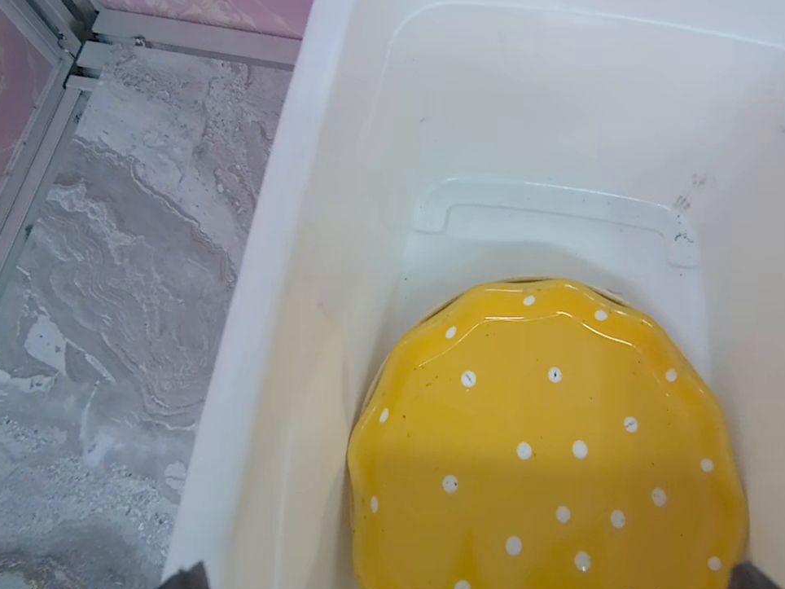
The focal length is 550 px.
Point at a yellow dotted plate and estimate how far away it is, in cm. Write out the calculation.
Location: (543, 515)
Opposite edges: (353, 528), (746, 497)
Span in the image = √((746 − 353)² + (528 − 497)²) = 394 px
Physical span ≈ 16.7 cm
Depth = focal length × physical span ÷ span in the image = 550 × 16.7 ÷ 394 = 23.3 cm
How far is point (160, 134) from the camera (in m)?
0.369
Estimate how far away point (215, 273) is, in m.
0.339
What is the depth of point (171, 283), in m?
0.336
